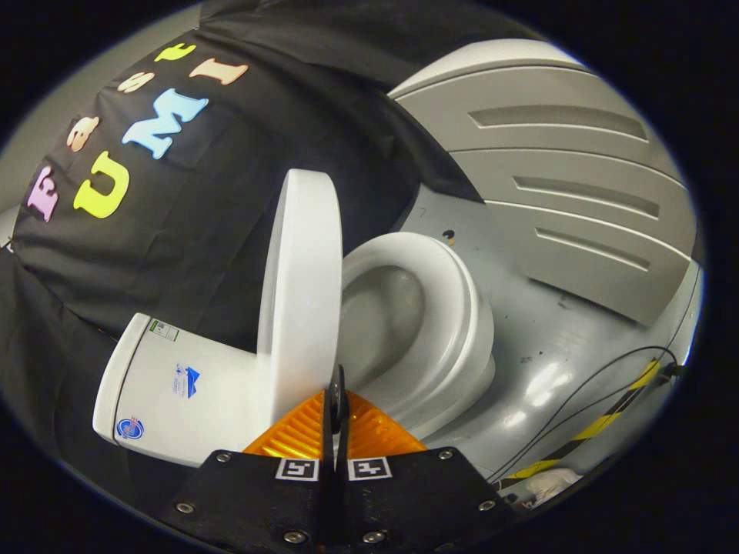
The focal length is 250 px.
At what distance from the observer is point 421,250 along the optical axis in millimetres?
335

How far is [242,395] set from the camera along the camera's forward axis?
0.396 meters

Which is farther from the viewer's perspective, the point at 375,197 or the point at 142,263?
the point at 375,197

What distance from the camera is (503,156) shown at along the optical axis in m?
0.252

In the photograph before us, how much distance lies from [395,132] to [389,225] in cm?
55.0

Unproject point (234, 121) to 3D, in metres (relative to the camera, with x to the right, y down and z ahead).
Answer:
(-0.558, -0.803, 0.781)

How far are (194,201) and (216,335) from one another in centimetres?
72.9

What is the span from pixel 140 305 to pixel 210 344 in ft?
2.549

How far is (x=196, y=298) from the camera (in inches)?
37.20

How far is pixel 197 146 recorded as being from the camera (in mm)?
751

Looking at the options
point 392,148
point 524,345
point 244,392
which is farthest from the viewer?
point 392,148

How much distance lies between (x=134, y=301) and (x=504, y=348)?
1.442 metres

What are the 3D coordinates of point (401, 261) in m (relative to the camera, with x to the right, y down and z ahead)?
(0.045, -0.026, 0.353)

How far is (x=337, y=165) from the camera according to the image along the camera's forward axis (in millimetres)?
1051

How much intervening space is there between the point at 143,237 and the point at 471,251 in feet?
4.333

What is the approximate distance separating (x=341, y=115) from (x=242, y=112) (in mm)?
468

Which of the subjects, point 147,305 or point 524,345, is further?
point 147,305

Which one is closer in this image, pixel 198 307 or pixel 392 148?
pixel 198 307

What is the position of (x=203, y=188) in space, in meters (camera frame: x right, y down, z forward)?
(-0.677, -0.438, 0.829)

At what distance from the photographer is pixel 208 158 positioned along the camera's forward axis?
2.602 ft

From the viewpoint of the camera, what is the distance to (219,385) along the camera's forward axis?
0.381 m

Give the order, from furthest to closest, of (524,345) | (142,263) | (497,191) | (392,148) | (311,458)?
(392,148) → (142,263) → (524,345) → (497,191) → (311,458)

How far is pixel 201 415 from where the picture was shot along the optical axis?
0.293 m
